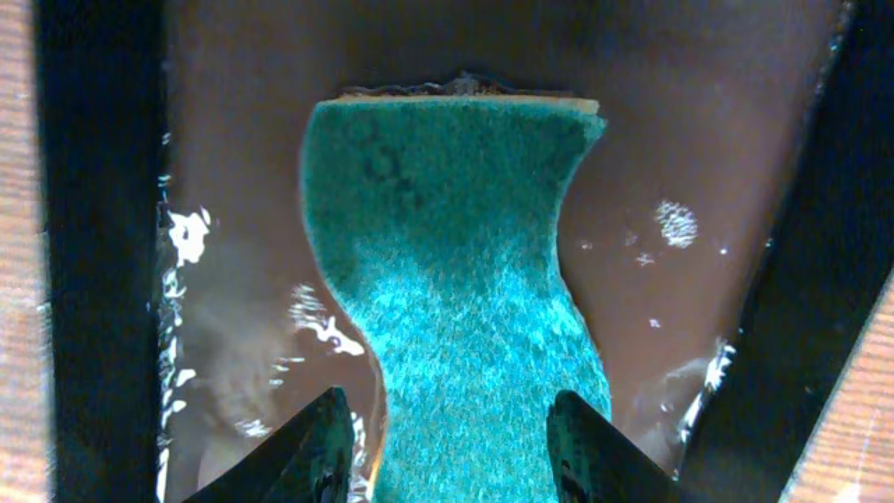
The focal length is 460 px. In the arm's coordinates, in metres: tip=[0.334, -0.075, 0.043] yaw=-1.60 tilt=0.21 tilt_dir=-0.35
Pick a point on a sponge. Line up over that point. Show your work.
Sponge: at (461, 239)
Where the gripper would land: (438, 331)
Offset right in the picture ~ 0.006 m
Offset up in the picture ~ 0.027 m
Picture right, in the arm's axes = (cos(yaw), sin(yaw)) = (cos(-1.60), sin(-1.60)) = (-0.029, -1.000)
Picture up, in the arm's axes = (-sin(yaw), cos(yaw)) = (1.000, -0.029)
Move = offset right * picture right + offset up * picture up = 0.006 * (-0.029, -1.000) + 0.027 * (1.000, -0.029) = (0.027, -0.007) m
Target = tip + move = (0.334, -0.075) + (0.027, -0.007) = (0.361, -0.082) m
Distance to move = sqrt(0.027**2 + (-0.007)**2) = 0.028 m
Lined up already (within 0.02 m)? 0.028 >= 0.02, so no
